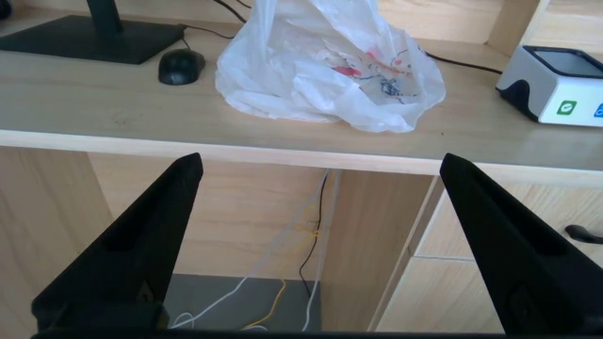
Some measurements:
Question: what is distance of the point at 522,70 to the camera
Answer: about 386 mm

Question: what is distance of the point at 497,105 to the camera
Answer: about 396 mm

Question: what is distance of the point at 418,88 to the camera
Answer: about 357 mm

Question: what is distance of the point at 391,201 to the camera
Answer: about 445 mm

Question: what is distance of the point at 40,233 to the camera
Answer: about 687 mm

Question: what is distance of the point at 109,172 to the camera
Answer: about 855 mm

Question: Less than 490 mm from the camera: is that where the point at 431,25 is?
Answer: no

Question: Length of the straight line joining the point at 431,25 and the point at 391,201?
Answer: about 455 mm

